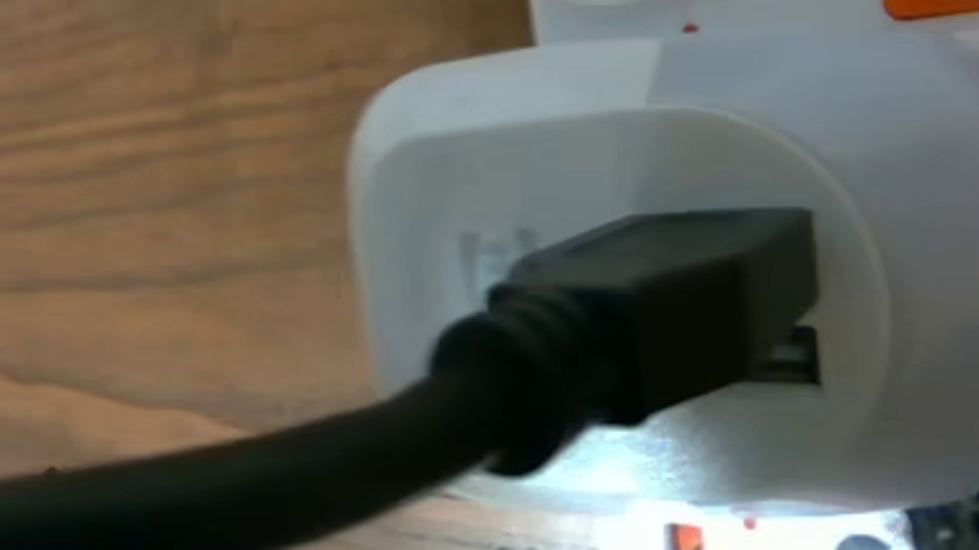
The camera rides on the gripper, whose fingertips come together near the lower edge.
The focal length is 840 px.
### I need to line up with the white adapter seen at column 535, row 143. How far sideways?
That's 0.6 cm right.

### Camera frame question: should the TCP go up or down to point at the white adapter seen at column 535, row 143?
Camera frame says up.

